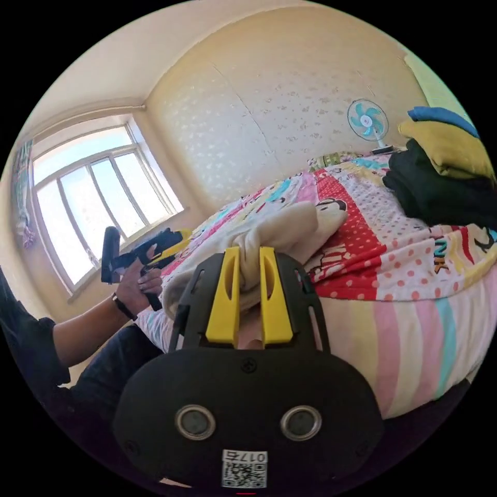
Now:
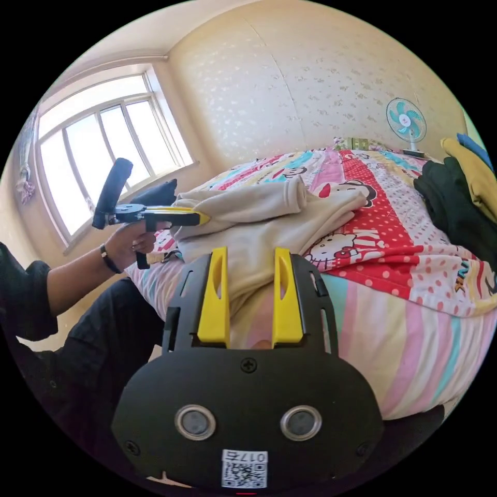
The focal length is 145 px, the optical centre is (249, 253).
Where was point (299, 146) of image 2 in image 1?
[277, 176]
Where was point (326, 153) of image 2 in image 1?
[303, 177]
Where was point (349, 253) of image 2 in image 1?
[314, 273]
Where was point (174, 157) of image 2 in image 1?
[165, 205]
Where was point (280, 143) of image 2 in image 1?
[260, 177]
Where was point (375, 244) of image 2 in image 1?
[341, 257]
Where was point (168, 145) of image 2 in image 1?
[158, 194]
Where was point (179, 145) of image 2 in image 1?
[169, 194]
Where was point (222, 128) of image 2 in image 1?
[205, 172]
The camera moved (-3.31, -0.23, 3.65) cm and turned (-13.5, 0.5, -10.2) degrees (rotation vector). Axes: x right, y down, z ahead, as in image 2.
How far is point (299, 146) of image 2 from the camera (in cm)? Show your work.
Match in image 1: (277, 176)
Lens distortion: too large to triangulate
Depth: about 123.0 cm
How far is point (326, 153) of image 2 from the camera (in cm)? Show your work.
Match in image 1: (303, 177)
Lens distortion: too large to triangulate
Depth: about 91.9 cm
